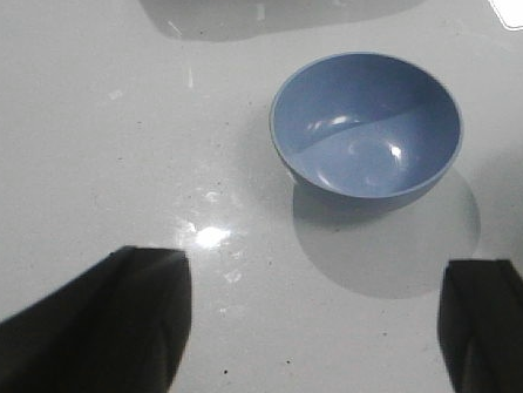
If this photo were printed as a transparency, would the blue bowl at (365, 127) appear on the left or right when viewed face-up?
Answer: Right
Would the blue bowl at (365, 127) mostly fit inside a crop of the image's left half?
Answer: No
